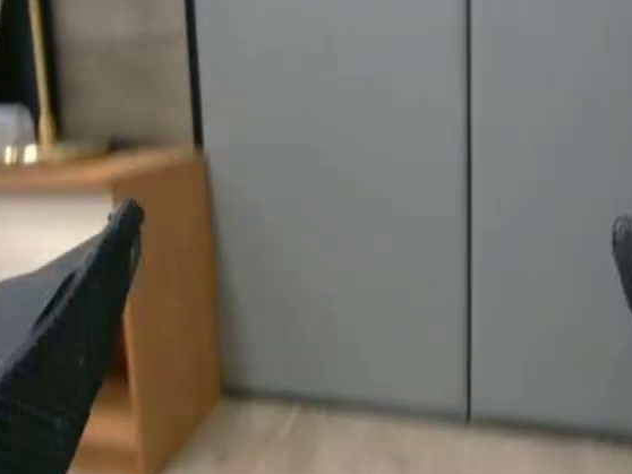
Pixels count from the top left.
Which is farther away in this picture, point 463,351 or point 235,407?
point 235,407

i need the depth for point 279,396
approximately 119.7 centimetres

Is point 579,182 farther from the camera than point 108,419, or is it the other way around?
point 108,419

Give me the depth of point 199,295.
approximately 114.6 centimetres

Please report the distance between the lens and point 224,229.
approximately 118.8 centimetres

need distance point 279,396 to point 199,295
approximately 23.7 centimetres

